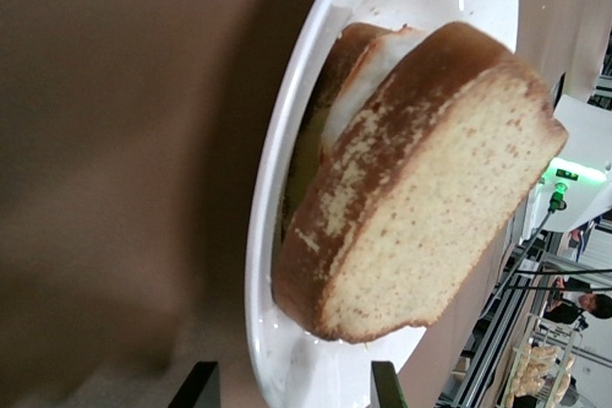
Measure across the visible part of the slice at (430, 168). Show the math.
Real span ~ 9.3 cm
Opposite edges: (313, 332), (511, 56)
Span in the image = sqrt((511 - 313)**2 + (332 - 56)**2) = 340 px
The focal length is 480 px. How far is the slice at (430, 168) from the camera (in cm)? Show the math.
Distance = focal length * real span / span in the image = 480 * 9.3 / 340 = 13.1 cm
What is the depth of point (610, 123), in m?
0.598
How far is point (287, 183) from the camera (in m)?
0.144
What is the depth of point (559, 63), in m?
0.627
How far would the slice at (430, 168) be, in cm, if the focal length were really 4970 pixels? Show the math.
Distance = focal length * real span / span in the image = 4970 * 9.3 / 340 = 135.9 cm
